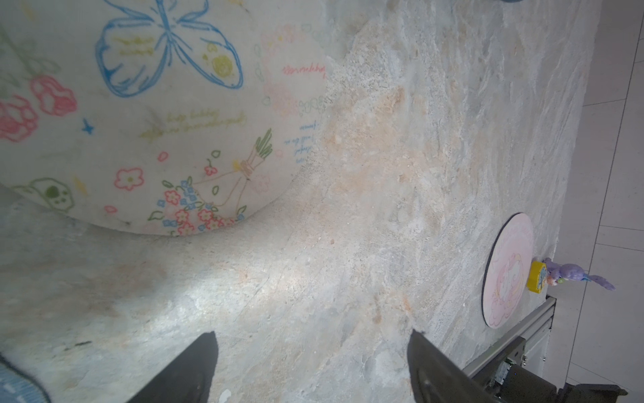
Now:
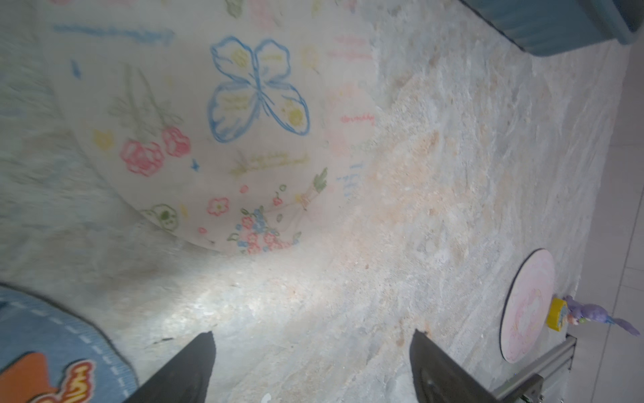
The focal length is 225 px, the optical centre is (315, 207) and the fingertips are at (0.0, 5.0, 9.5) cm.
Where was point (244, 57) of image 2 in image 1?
out of view
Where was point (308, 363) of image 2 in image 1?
[272, 352]
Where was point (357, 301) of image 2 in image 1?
[324, 280]
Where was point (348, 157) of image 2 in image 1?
[297, 116]
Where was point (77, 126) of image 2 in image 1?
out of view
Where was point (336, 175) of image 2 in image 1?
[284, 138]
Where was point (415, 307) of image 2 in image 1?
[390, 282]
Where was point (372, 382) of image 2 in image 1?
[349, 363]
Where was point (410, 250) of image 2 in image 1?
[381, 220]
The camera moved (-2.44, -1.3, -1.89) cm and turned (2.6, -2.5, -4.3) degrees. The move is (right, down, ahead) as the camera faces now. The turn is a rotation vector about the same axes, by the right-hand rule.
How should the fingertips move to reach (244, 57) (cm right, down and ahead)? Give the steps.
In image 1: out of view, so can't triangulate
Depth by eye ≈ 11.9 cm
Right of the camera ≈ -3.8 cm
Down from the camera ≈ -7.4 cm
From the fingertips = (right, down, depth) − fingertips = (-3.8, -7.4, 11.9) − (0.0, 5.0, 9.5) = (-3.8, -12.4, 2.4) cm
Between the fingers? no
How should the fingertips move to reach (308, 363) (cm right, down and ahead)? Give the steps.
In image 1: (272, 352)
Lens distortion: small
Without the rotation = (272, 352) rotated by (-2.6, 2.5, 4.3) degrees = (270, 362)
Disparity in x = 270 − 308 = -38 px
Pixels from centre = 270 − 315 = -45 px
Depth = (focal length × move right − pixels from centre × move ahead) ÷ disparity = (225 × (-2.44) − (-45) × (-1.89)) ÷ (-38) = (-549 − 85.05) ÷ (-38) = -634.05 ÷ (-38) = 16.7 cm
Right of the camera ≈ -0.6 cm
Down from the camera ≈ 10.9 cm
From the fingertips = (right, down, depth) − fingertips = (-0.6, 10.9, 16.7) − (0.0, 5.0, 9.5) = (-0.6, 5.9, 7.2) cm
Between the fingers? no
